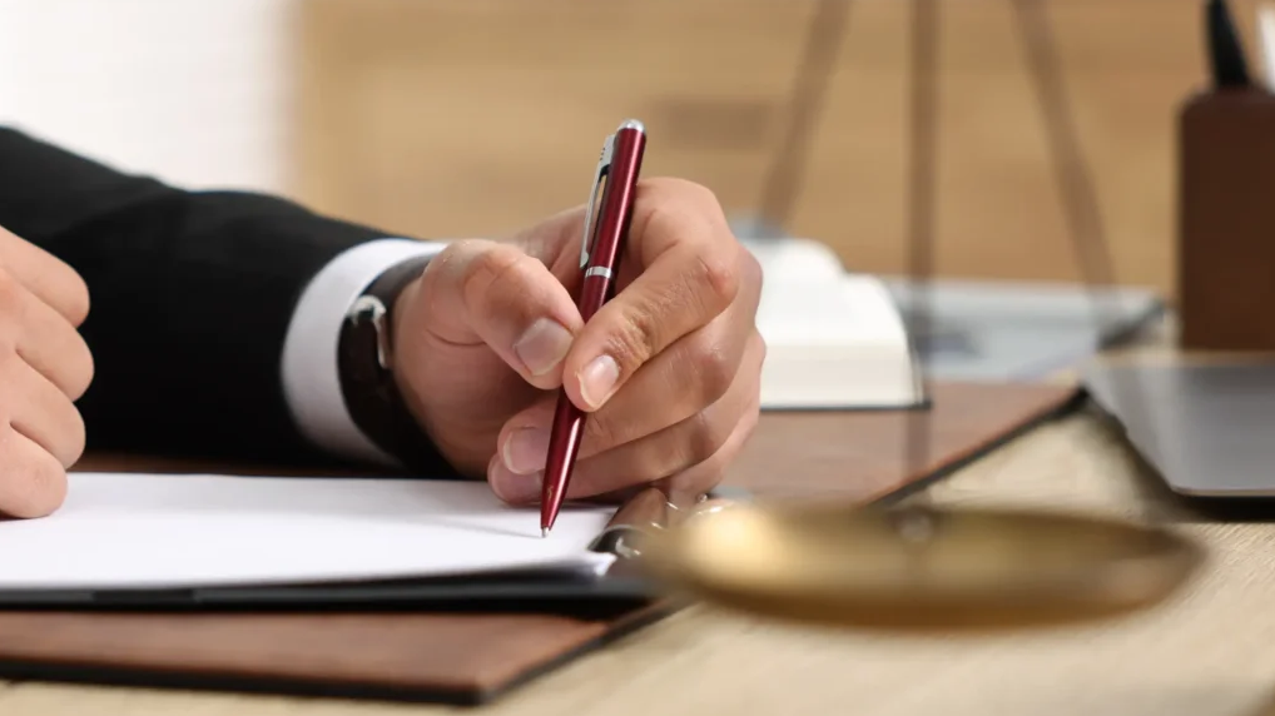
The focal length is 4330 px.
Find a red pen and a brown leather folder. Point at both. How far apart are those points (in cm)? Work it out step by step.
Red pen: pixel (591, 291), depth ≈ 147.2 cm
Brown leather folder: pixel (346, 637), depth ≈ 121.1 cm
Offset in the image plane ≈ 12.5 cm
Depth offset = 147.2 - 121.1 = 26.1 cm
Total distance = √(offset in the image plane² + depth offset²) = √(12.5² + 26.1²) = 28.9 cm
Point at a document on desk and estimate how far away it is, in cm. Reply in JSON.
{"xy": [209, 538], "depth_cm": 134.0}
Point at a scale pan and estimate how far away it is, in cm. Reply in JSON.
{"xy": [921, 565], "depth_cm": 103.7}
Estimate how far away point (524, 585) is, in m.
1.250
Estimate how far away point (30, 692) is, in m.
1.185
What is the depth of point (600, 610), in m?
1.236
